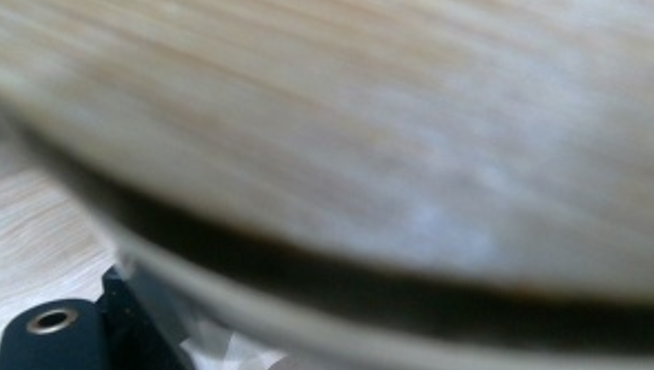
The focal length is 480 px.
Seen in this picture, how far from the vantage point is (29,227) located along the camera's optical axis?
21.1cm

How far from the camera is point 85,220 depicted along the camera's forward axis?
0.708 ft

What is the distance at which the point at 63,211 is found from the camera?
217 millimetres

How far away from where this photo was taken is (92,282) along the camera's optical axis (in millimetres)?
197

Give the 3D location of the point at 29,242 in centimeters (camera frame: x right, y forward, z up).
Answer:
(-12.6, 20.6, -2.5)

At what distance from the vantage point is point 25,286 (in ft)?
0.635

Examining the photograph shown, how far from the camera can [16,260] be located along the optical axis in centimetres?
20.1

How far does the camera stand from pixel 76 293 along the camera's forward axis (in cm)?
19.4

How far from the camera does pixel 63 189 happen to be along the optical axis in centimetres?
22.6

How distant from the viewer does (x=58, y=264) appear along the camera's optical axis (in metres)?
0.201

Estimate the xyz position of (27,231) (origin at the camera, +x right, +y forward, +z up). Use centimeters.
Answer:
(-12.8, 20.9, -2.0)
